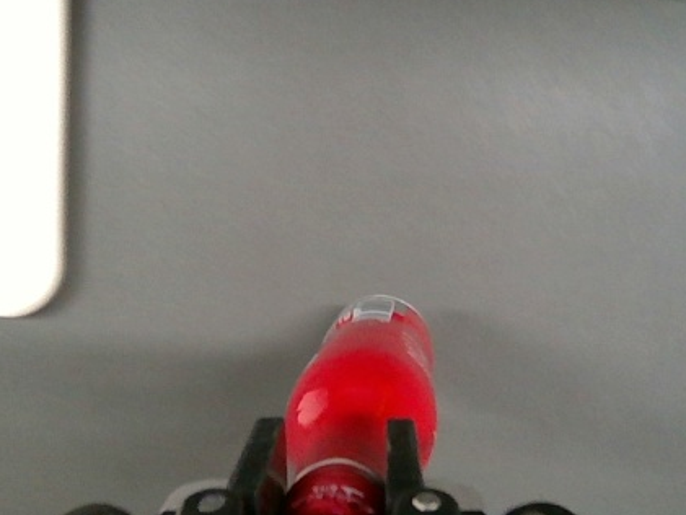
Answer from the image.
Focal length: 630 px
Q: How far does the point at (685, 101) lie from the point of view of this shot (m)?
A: 0.353
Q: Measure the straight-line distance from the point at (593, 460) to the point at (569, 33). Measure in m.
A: 0.253
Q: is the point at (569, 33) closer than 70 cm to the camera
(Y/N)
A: Y.
